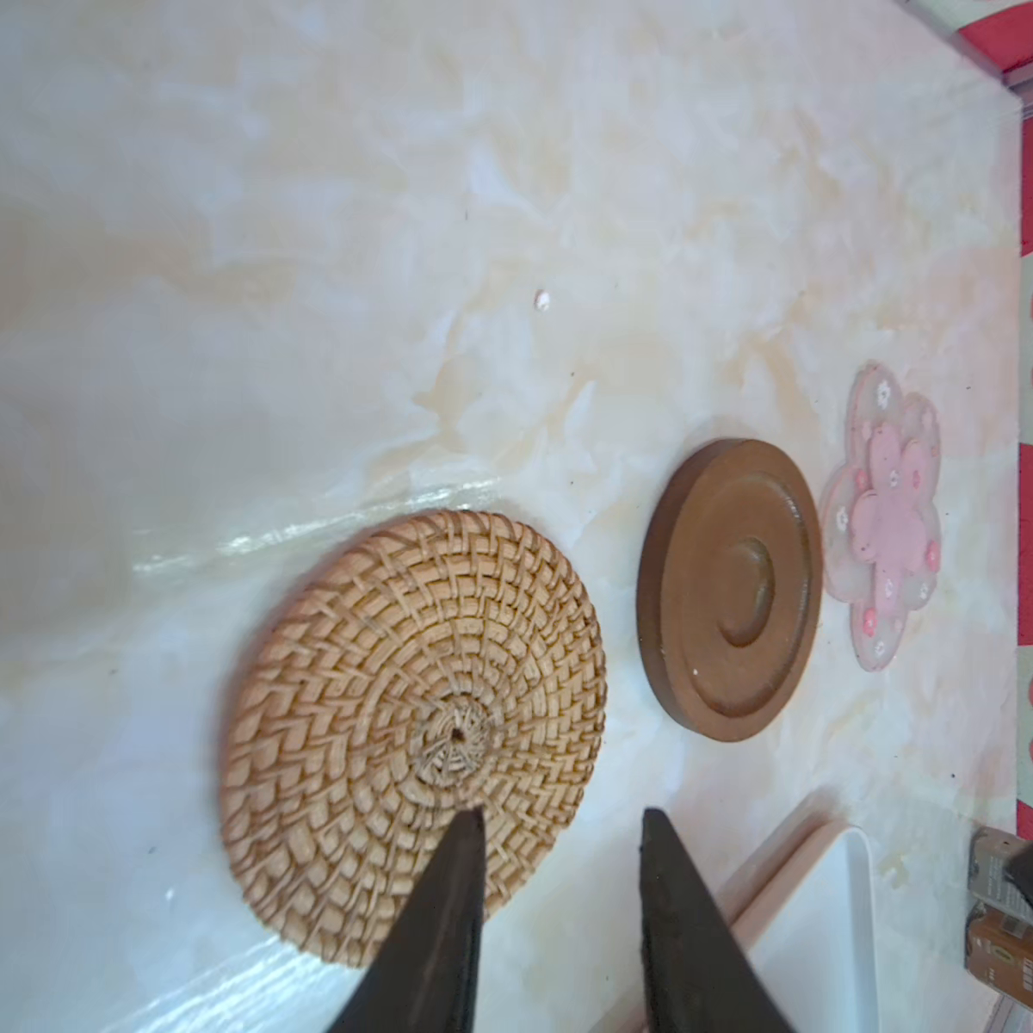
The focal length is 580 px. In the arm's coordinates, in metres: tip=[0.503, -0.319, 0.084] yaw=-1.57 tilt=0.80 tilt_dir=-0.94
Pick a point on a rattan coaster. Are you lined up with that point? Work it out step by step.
Rattan coaster: pixel (412, 732)
Going straight down, the gripper lands at: (403, 718)
Error right in the picture ≈ 0.003 m
Error up in the picture ≈ -0.004 m
Picture right, in the arm's axes = (cos(yaw), sin(yaw)) = (cos(-1.57), sin(-1.57)) = (0.001, -1.000)
Picture up, in the arm's axes = (-sin(yaw), cos(yaw)) = (1.000, 0.001)
Move = error right × picture right + error up × picture up = 0.003 × (0.001, -1.000) + (-0.004) × (1.000, 0.001) = (-0.004, -0.003) m
Goal = tip + move = (0.503, -0.319) + (-0.004, -0.003) = (0.499, -0.322) m
Length of the move = √((-0.004)² + (-0.003)²) = 0.005 m
Lined up (within 0.02 m)? 0.005 < 0.02, so yes
